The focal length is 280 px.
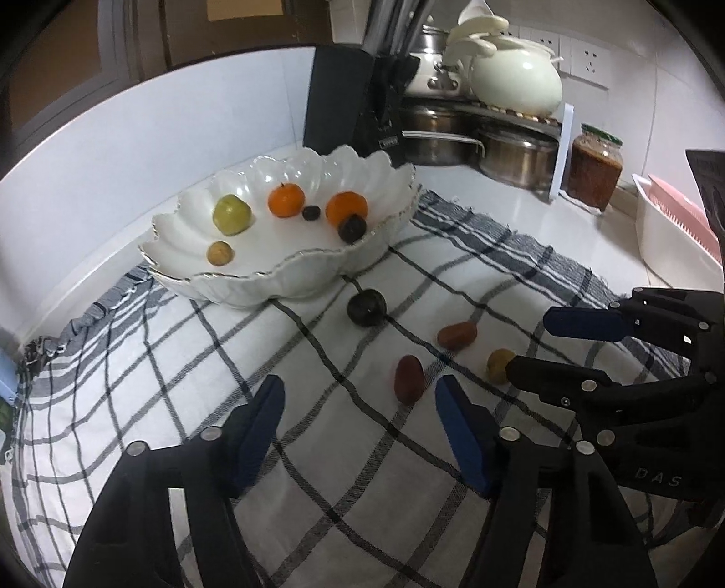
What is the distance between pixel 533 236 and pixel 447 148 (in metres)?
0.25

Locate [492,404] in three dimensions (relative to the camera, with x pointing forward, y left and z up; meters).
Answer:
(0.153, -0.082, -0.069)

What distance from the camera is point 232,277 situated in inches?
6.18

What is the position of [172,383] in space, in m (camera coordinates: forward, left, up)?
(0.175, 0.150, -0.069)

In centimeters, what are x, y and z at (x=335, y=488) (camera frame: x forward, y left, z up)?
(12.5, 1.5, -10.5)

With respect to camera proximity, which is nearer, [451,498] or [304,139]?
[451,498]

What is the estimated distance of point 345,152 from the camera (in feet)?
1.11

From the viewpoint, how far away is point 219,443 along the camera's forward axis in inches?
2.57

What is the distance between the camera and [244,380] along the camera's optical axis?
0.585 ft

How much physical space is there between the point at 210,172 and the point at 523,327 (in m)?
0.45

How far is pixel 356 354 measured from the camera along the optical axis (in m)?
0.19

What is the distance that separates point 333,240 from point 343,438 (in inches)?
7.68

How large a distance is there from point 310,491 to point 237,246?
0.26 meters

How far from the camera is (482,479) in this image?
2.34 inches

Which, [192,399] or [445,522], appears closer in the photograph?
[445,522]

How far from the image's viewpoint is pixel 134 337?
211mm

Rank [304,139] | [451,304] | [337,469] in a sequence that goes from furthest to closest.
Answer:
[304,139], [451,304], [337,469]

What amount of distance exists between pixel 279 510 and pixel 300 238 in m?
0.25

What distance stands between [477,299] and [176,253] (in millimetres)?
295

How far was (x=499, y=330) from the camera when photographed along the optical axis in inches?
7.66

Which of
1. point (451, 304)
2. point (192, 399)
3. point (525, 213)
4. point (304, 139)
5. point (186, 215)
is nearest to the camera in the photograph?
point (192, 399)

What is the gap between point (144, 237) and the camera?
29.6 cm

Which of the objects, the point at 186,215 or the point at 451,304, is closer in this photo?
the point at 451,304
